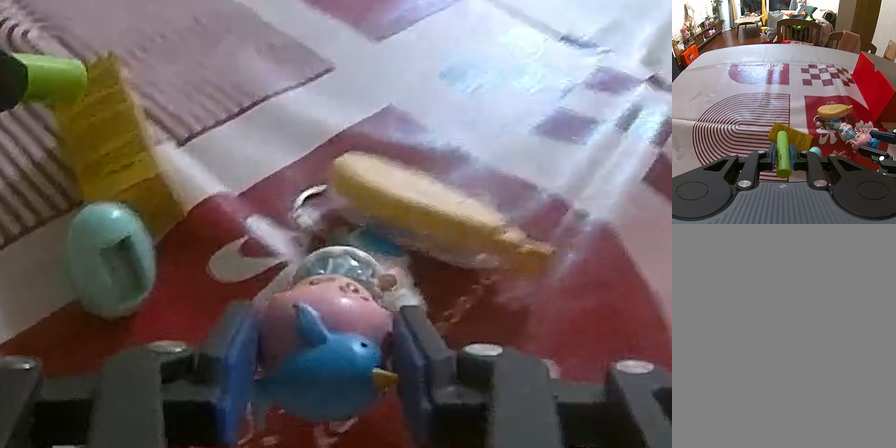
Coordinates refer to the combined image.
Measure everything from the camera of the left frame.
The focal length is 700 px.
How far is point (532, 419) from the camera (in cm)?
7.7
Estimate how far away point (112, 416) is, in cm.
7.6
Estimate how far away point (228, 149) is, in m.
0.30
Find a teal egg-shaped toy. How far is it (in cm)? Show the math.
Location: (110, 257)
Edges: (110, 201), (110, 318)
Apparent size = 318 − 201 = 117 px
True size ≈ 3.8 cm
Depth = focal length × true size / apparent size = 700 × 3.8 / 117 = 22.7 cm
